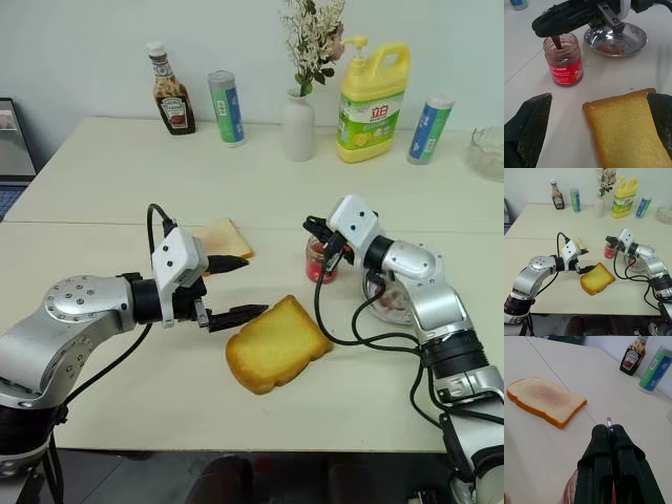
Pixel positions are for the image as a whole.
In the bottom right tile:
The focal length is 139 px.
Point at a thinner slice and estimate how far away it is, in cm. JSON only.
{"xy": [544, 400], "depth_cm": 26.6}
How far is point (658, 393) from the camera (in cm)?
54.0
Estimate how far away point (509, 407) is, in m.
0.239
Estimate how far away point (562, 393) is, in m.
0.305
